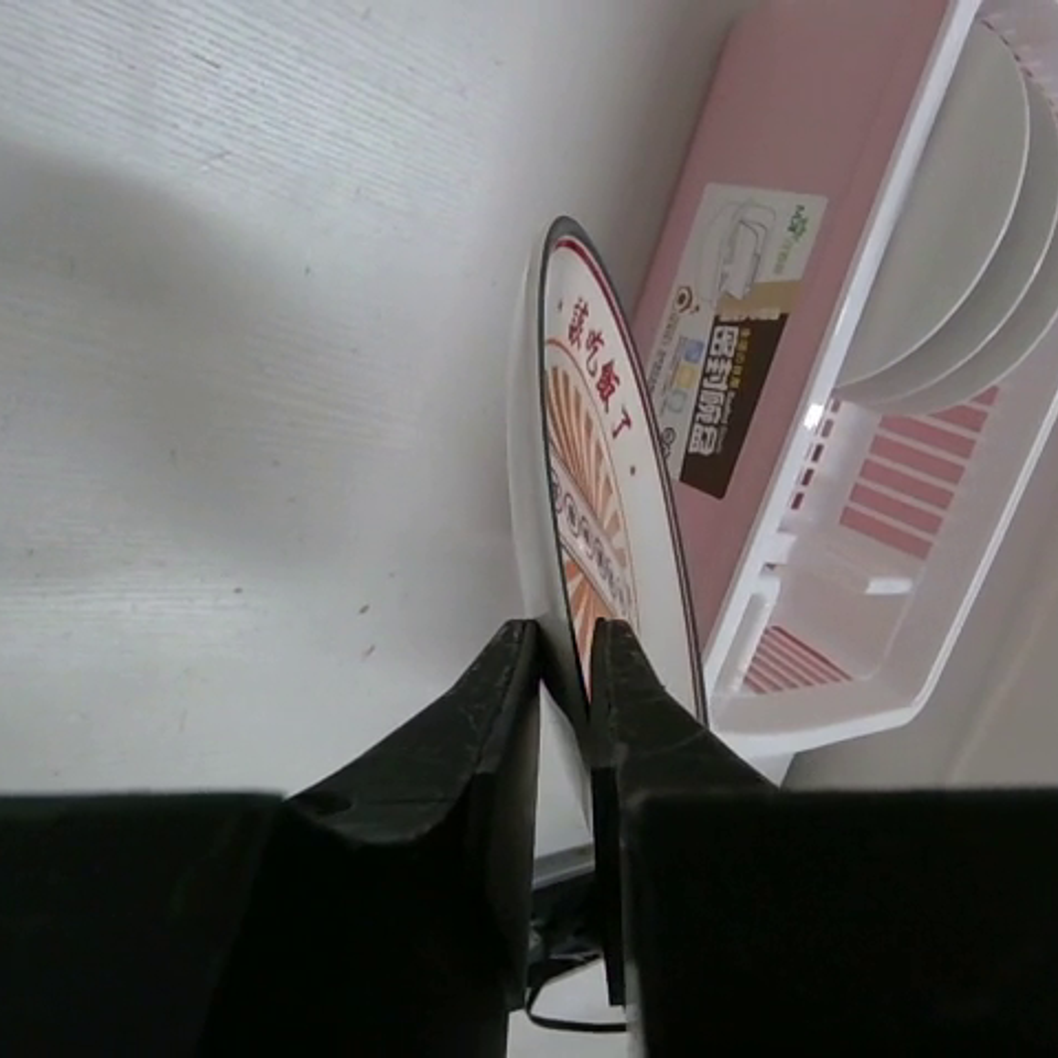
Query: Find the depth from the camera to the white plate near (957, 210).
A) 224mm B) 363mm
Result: B) 363mm
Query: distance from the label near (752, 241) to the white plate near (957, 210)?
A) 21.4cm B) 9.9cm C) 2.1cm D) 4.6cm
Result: B) 9.9cm
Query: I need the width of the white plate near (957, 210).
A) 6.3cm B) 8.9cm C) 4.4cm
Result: C) 4.4cm
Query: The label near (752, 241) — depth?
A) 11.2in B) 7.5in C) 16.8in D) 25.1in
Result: C) 16.8in
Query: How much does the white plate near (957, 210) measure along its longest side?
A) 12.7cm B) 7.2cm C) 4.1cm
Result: A) 12.7cm
